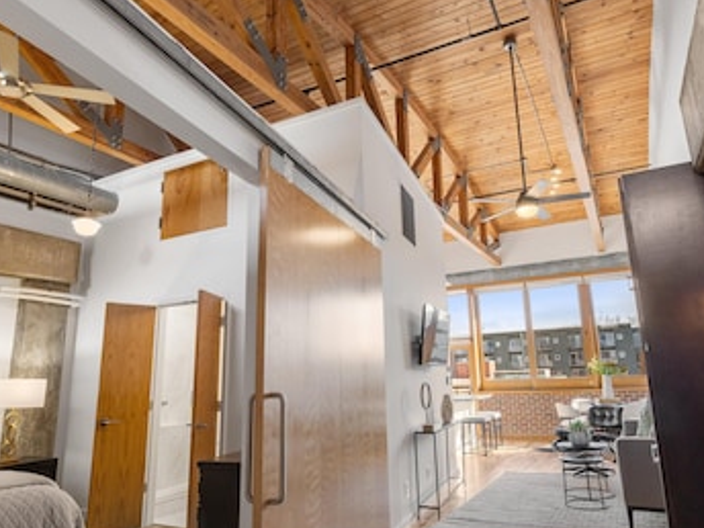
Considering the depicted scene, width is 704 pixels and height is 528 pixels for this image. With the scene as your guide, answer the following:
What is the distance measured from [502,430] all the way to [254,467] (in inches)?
314

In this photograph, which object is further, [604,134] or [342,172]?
[604,134]

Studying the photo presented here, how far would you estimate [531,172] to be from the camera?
724cm

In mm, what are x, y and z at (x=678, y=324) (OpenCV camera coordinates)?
(1771, 329, 2540)

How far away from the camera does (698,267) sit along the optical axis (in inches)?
101

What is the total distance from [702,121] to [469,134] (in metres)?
4.13

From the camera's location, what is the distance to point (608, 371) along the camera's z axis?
313 inches

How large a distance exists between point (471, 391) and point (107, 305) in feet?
23.1

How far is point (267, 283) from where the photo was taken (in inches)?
90.1

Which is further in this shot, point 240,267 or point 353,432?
point 240,267

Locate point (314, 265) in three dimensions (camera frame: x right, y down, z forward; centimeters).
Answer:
(-21, 1, 281)

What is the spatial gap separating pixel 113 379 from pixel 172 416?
1.53m

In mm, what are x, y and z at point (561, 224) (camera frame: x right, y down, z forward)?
(4019, -748, 9067)

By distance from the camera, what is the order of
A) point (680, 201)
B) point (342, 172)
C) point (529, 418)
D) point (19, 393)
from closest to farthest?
point (680, 201) → point (342, 172) → point (19, 393) → point (529, 418)

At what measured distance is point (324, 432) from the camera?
2.72 meters

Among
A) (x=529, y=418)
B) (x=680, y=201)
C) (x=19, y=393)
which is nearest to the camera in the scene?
(x=680, y=201)

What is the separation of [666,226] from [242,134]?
2.37 meters

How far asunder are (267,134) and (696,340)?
2491mm

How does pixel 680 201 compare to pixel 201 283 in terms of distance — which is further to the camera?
pixel 201 283

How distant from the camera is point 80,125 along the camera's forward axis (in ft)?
15.6

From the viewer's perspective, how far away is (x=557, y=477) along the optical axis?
18.7 feet

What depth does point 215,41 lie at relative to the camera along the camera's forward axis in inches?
122

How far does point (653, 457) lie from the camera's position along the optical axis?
367 cm
